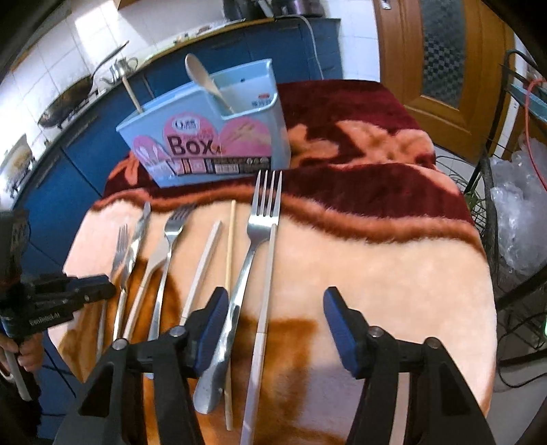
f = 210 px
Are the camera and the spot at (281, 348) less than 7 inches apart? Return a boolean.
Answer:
True
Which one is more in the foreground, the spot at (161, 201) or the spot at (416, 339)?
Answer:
The spot at (416, 339), it seems.
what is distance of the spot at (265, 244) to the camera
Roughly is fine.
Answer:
Close to 7 inches.
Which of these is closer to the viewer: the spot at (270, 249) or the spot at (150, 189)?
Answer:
Closer: the spot at (270, 249)
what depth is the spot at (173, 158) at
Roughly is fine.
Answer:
Around 8 inches.
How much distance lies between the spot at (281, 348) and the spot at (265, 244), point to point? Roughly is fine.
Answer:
That's roughly 3 inches.
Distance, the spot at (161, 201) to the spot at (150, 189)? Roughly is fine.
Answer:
I get 2 inches.
